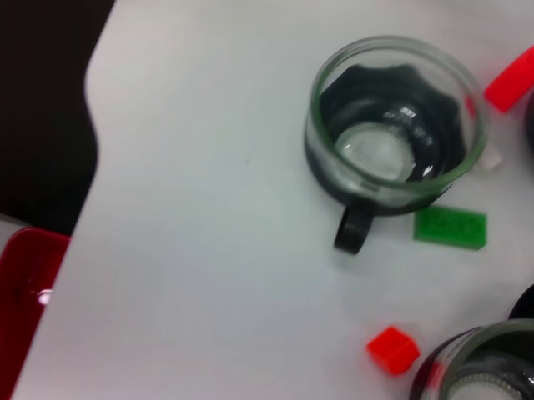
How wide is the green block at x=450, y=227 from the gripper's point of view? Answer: 2 centimetres
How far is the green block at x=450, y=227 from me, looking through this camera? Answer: 25 centimetres
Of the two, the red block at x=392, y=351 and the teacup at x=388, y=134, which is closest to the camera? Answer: the red block
